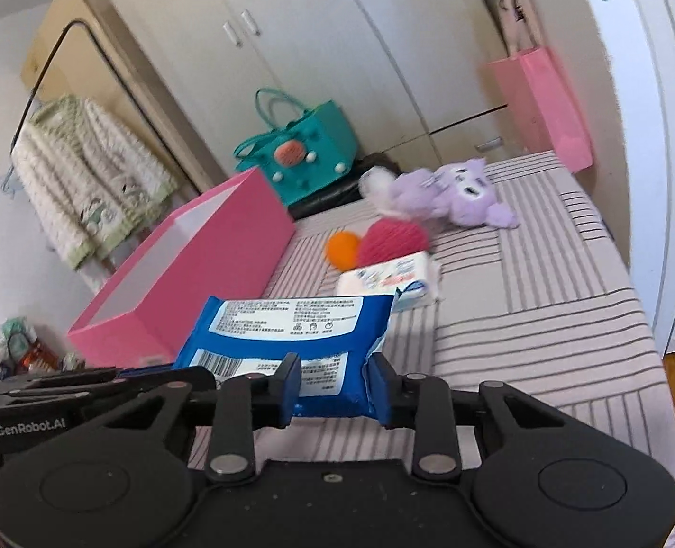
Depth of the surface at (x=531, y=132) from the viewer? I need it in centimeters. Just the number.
73

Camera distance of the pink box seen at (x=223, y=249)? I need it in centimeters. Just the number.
37

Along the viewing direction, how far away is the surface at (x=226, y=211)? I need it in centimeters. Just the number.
39

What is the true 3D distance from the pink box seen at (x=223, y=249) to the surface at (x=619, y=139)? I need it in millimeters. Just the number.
608

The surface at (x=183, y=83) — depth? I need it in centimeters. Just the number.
103

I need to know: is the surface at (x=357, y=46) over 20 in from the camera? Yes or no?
Yes

